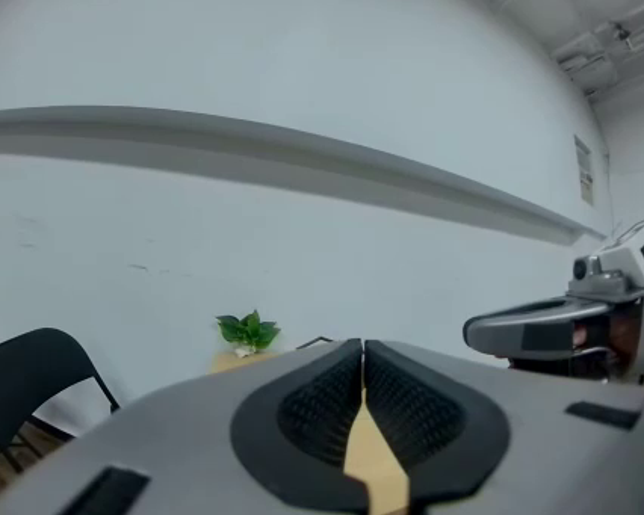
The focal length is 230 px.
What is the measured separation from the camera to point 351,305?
2.945 ft

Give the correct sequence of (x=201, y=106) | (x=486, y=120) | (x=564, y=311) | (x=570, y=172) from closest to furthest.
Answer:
(x=564, y=311)
(x=201, y=106)
(x=486, y=120)
(x=570, y=172)

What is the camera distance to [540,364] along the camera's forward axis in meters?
0.117

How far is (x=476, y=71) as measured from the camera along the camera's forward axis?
0.785m

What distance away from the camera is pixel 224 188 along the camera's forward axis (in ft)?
2.577

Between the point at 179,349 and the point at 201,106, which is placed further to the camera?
the point at 179,349

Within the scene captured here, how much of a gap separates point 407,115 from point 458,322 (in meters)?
0.998

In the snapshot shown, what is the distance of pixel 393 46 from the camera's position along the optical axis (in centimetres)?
69.2

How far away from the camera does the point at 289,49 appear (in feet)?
2.039

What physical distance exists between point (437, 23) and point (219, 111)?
47.48 inches

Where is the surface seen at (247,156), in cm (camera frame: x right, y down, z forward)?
(-28.6, -36.5, 78.8)

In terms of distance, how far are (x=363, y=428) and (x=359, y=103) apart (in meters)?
0.979

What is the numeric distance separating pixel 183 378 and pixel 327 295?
64.8 centimetres

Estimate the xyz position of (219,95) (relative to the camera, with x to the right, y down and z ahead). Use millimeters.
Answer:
(-342, -493, 600)

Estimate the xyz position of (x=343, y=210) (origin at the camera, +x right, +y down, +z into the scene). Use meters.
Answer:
(0.083, -0.182, 0.867)

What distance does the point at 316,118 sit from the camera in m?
0.659

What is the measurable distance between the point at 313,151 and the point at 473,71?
3.240 feet

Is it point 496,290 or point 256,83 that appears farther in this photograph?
point 496,290

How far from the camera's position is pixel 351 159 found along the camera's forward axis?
2.713ft

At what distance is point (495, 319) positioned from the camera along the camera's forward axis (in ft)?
0.444

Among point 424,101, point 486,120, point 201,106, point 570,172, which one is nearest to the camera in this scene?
point 201,106

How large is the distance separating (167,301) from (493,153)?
4.978 feet

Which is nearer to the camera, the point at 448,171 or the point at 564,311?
the point at 564,311
